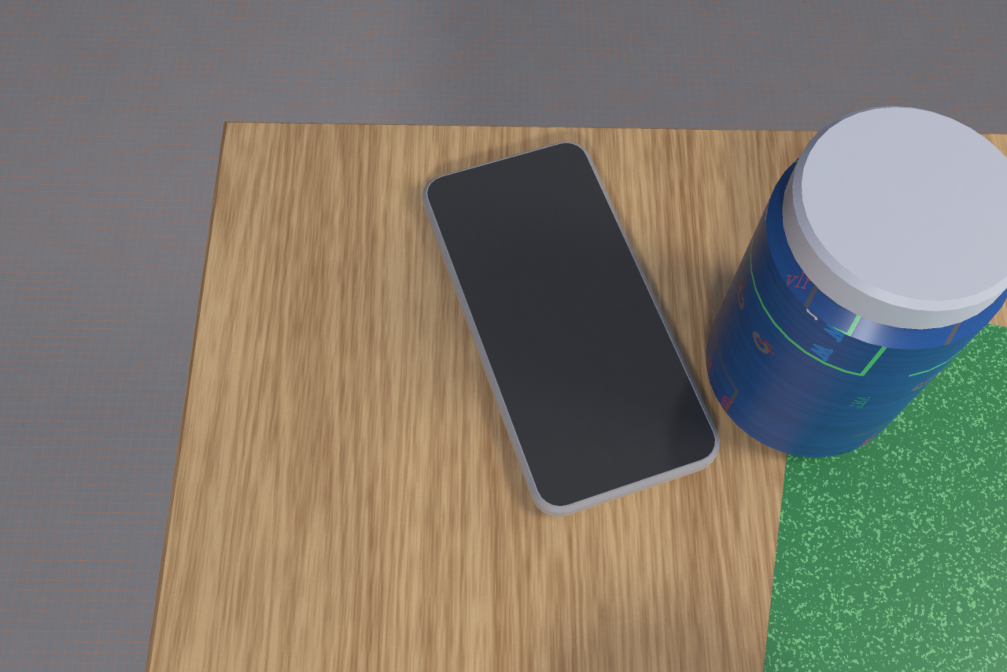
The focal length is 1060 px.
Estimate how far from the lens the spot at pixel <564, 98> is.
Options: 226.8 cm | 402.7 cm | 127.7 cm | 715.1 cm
127.7 cm
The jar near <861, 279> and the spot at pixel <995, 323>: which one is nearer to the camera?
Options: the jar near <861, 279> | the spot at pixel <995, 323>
the jar near <861, 279>
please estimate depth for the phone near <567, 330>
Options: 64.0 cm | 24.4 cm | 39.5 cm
39.5 cm
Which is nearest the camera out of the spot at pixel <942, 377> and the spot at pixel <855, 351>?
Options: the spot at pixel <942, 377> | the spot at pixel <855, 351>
the spot at pixel <855, 351>
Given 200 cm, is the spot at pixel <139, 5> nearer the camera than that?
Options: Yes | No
Yes
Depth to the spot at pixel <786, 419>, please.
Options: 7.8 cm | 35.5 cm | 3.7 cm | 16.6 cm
35.5 cm
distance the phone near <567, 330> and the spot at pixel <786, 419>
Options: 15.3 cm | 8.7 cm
8.7 cm
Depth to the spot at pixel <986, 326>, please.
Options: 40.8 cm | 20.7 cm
40.8 cm
